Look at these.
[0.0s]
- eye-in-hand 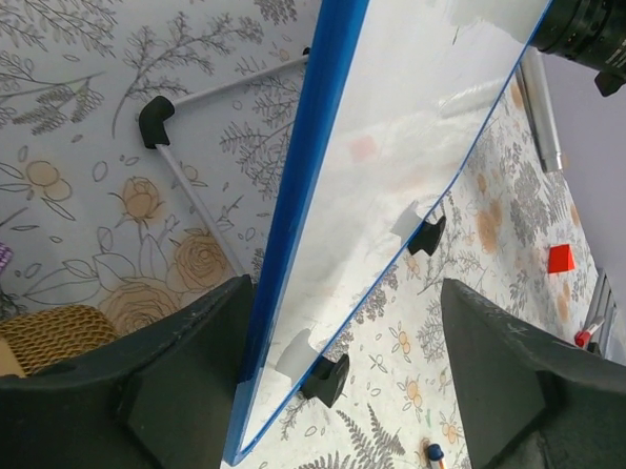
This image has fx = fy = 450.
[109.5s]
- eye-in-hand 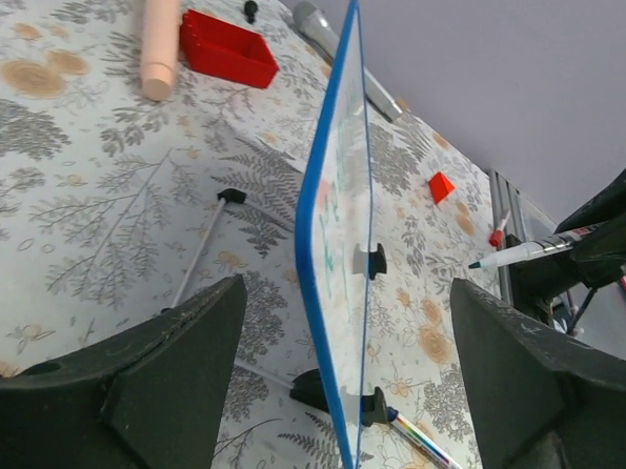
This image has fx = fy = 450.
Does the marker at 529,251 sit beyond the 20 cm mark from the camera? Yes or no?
yes
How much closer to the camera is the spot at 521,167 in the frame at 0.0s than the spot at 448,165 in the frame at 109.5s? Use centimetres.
17.6 cm
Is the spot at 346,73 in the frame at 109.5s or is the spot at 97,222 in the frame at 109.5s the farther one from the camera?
the spot at 97,222 in the frame at 109.5s
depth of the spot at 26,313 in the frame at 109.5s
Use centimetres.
25.9 cm
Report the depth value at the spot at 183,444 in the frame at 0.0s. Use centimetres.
9.2 cm
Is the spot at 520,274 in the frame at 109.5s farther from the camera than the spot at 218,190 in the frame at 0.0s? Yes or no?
yes
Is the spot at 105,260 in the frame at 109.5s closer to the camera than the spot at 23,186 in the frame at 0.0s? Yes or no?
no
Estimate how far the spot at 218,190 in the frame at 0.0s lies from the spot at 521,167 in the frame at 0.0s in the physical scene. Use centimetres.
47.6 cm
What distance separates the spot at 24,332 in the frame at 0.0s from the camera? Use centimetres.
13.7 cm
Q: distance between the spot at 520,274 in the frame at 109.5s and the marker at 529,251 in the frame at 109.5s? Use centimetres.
41.2 cm
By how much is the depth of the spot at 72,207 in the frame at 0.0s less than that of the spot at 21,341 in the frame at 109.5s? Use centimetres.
6.2 cm
